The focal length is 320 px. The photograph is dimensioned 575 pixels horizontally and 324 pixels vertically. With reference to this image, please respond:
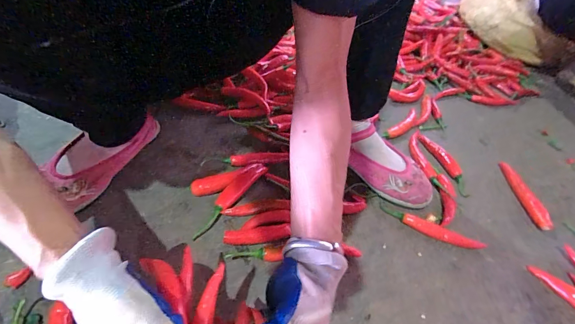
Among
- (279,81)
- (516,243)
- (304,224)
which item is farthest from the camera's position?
(279,81)

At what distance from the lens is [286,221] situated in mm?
441

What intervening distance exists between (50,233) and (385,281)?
359 mm

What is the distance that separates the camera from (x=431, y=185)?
1.660 ft

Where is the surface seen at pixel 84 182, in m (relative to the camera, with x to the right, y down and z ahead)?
(-0.271, 0.028, 0.427)

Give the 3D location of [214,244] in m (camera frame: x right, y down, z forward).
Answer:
(-0.095, 0.107, 0.416)

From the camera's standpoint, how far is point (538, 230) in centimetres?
48.4

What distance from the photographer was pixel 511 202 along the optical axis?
1.724 feet

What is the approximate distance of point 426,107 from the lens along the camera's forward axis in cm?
69.7

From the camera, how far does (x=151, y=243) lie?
1.337 feet

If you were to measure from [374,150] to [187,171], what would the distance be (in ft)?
0.985

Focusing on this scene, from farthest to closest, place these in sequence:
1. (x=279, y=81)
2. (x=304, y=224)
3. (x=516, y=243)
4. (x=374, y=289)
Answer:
(x=279, y=81), (x=516, y=243), (x=374, y=289), (x=304, y=224)

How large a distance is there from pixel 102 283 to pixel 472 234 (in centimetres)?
46.8

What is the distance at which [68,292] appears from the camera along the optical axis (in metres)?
0.227

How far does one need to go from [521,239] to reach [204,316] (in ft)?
1.528

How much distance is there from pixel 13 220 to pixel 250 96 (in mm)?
444

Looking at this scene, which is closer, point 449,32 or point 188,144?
point 188,144

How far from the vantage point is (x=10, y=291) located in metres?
0.347

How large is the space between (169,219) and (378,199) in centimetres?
31.3

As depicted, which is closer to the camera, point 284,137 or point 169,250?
point 169,250

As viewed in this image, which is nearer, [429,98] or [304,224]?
[304,224]

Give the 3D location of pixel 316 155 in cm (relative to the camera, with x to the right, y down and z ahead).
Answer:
(3.1, -0.7, 34.7)

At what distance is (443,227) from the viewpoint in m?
0.463
